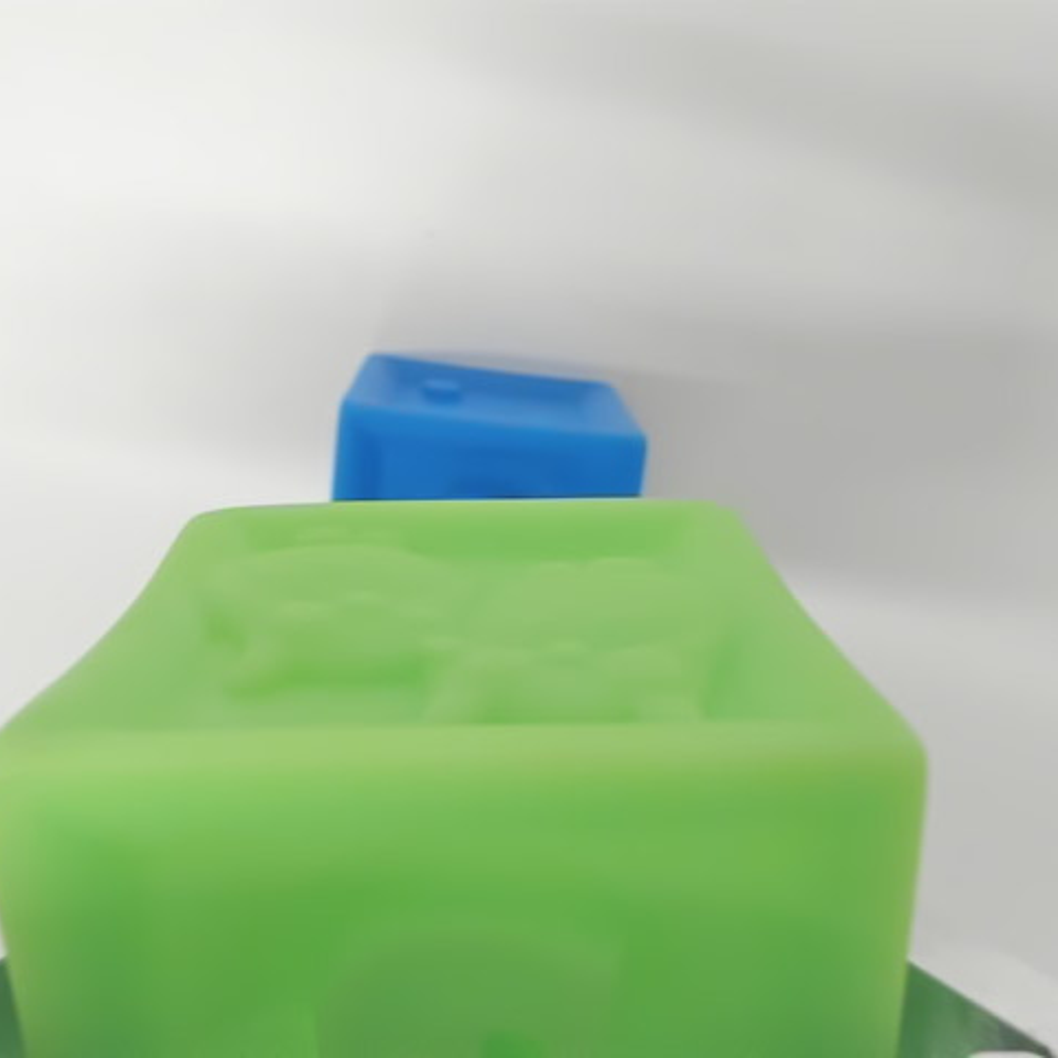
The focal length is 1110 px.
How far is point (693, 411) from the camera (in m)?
0.241
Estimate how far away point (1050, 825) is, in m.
0.267
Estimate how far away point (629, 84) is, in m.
0.223
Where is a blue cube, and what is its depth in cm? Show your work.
Pixel: (428, 430)
Edge pixels: (340, 427), (640, 427)
Apparent size = 640 - 340 = 300 px
True size ~ 5.3 cm
Depth = focal length * true size / apparent size = 1110 * 5.3 / 300 = 19.6 cm
